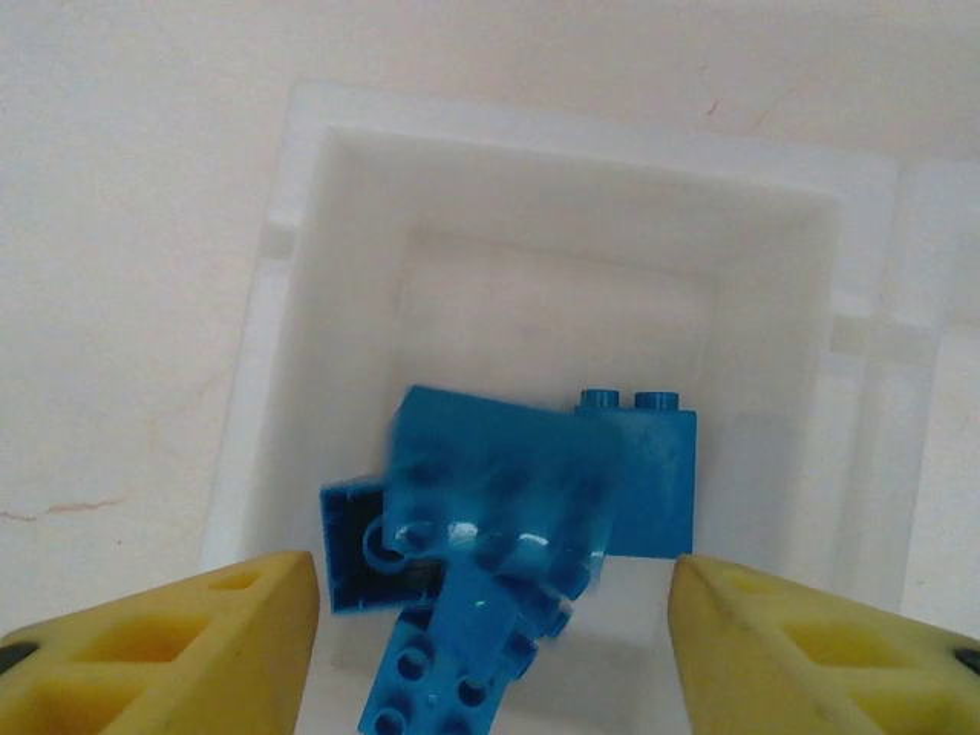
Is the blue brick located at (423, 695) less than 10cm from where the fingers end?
yes

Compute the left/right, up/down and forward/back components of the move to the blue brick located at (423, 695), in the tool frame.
1.8cm to the left, 6.9cm down, 2.8cm forward

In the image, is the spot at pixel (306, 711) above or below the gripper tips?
below

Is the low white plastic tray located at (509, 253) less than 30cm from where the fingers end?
yes

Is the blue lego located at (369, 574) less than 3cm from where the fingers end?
no

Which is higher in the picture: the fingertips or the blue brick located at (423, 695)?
the fingertips

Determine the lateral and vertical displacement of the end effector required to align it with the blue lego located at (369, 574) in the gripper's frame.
3.1cm to the left, 4.1cm down

